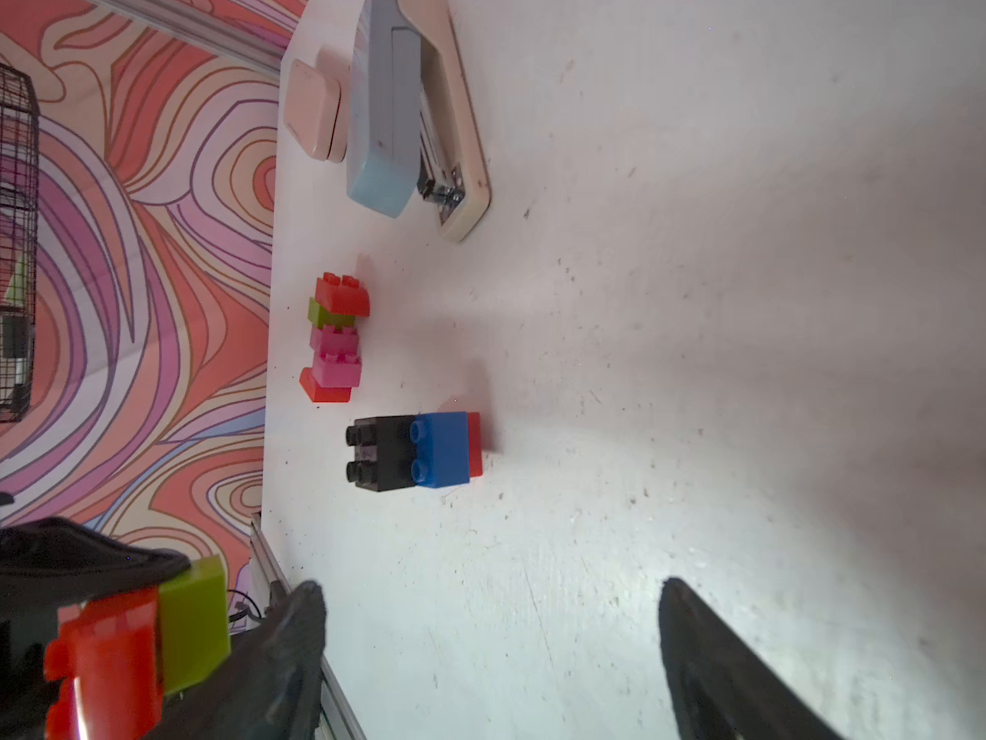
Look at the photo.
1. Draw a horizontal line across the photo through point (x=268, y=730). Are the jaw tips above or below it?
above
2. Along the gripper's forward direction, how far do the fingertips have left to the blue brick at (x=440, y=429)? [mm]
99mm
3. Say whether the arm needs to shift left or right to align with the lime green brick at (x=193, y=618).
left
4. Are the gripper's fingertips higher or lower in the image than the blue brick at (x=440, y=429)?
lower
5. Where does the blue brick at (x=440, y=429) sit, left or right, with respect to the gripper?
left
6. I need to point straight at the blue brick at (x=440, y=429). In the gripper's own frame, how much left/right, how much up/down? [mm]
27mm to the left and 25mm down
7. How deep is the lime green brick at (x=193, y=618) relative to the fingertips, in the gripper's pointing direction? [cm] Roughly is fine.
3cm
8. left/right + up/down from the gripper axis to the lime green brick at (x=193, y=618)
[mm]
102mm to the left and 47mm down
